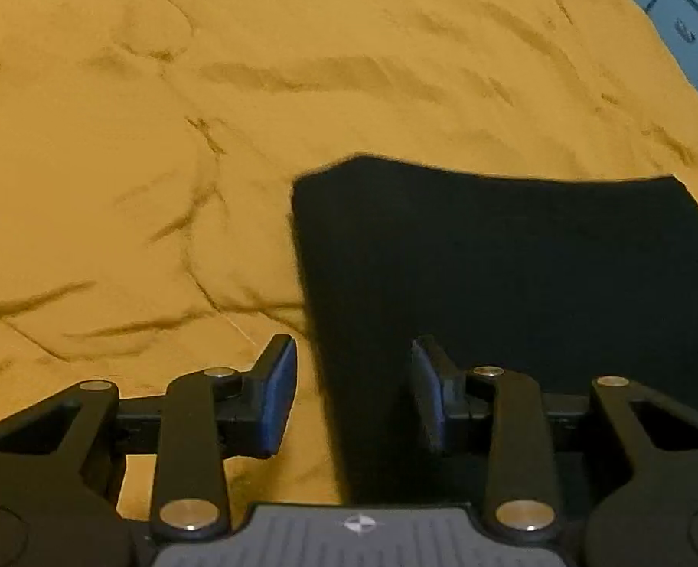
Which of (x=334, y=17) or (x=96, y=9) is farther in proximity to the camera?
(x=334, y=17)

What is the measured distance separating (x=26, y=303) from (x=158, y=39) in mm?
186

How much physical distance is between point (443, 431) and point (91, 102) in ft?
0.801

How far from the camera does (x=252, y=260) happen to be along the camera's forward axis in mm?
242

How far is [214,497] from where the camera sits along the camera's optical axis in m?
0.068

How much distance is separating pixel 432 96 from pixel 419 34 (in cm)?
7.8

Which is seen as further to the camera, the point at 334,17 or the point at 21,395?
the point at 334,17

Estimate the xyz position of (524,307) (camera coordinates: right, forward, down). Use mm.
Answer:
(73, 230, 11)

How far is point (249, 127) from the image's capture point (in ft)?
0.935

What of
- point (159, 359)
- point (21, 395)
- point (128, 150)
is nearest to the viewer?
point (21, 395)

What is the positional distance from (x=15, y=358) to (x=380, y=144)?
220 millimetres

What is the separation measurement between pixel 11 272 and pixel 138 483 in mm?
99

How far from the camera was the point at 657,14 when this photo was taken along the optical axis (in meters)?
1.574

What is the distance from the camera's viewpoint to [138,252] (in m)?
0.225

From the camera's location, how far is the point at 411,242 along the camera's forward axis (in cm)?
23.6

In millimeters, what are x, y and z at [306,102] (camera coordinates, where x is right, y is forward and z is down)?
(-25, 312, -103)

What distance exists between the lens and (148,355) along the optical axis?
20.4cm

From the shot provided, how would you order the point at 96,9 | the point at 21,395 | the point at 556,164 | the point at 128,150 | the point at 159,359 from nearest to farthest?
1. the point at 21,395
2. the point at 159,359
3. the point at 128,150
4. the point at 96,9
5. the point at 556,164

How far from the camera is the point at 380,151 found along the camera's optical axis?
1.012ft

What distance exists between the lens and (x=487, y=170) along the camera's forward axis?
13.00 inches

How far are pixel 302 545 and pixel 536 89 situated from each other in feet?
1.370

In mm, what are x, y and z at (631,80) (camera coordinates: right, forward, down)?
(298, 516, -205)

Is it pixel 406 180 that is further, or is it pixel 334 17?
pixel 334 17
